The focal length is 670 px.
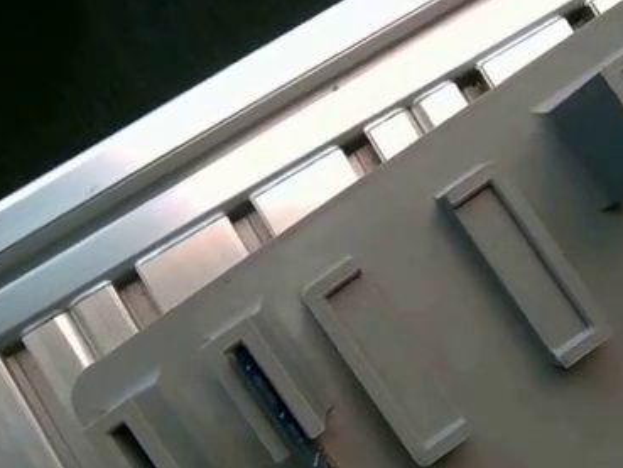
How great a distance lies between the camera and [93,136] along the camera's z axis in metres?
1.014

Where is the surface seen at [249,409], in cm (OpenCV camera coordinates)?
(-1.6, 4.4, 16.8)

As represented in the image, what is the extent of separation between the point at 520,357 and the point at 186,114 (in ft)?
0.397

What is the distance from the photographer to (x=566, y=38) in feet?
0.659

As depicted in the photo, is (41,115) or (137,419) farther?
(41,115)

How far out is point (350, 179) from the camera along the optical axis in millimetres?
200

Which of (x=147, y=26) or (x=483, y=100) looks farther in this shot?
(x=147, y=26)

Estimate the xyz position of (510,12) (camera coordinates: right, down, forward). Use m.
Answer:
(0.061, -0.067, 0.204)

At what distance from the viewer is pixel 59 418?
0.197 meters

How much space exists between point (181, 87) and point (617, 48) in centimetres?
88.7

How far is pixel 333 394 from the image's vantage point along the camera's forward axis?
189 mm

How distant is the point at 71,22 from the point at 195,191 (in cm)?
94.0

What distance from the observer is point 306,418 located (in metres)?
0.167

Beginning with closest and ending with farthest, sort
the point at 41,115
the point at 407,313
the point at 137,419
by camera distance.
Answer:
1. the point at 137,419
2. the point at 407,313
3. the point at 41,115

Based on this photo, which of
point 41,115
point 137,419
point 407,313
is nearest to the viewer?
point 137,419

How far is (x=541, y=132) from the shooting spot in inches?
7.62

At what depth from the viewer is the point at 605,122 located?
0.548ft

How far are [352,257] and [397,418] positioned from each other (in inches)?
1.83

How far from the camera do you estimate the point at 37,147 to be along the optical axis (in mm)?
1012

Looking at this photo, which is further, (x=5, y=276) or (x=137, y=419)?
(x=5, y=276)

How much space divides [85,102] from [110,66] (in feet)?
0.214

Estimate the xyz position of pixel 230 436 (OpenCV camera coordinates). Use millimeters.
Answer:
(-23, 58, 190)

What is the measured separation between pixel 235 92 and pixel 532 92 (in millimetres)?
88
